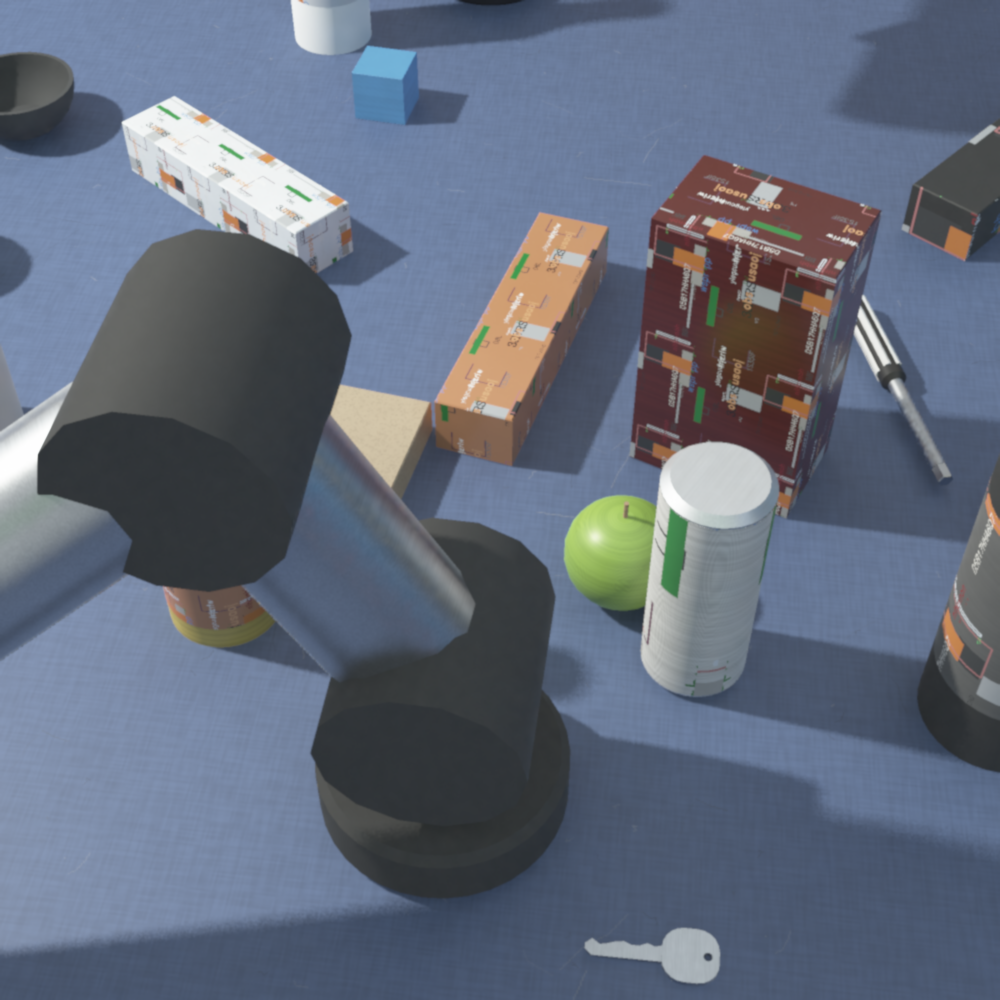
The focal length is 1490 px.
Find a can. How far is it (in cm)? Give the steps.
Pixel: (707, 566)
Edge pixels: (651, 563), (762, 576)
Apparent span = sqrt((762 - 651)**2 + (576 - 563)**2) = 112 px
Actual span ~ 5.1 cm
Distance = focal length * actual span / apparent span = 1490 * 5.1 / 112 = 67.8 cm
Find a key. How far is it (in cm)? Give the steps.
Pixel: (672, 955)
Edge pixels: (591, 957), (719, 957)
Apparent span = 719 - 591 = 128 px
Actual span ~ 5.6 cm
Distance = focal length * actual span / apparent span = 1490 * 5.6 / 128 = 65.2 cm
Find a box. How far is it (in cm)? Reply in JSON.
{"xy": [237, 183], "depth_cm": 97.3}
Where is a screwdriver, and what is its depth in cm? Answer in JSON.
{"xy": [895, 382], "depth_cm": 88.4}
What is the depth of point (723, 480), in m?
0.661
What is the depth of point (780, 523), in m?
0.824
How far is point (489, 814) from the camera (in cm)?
62.6
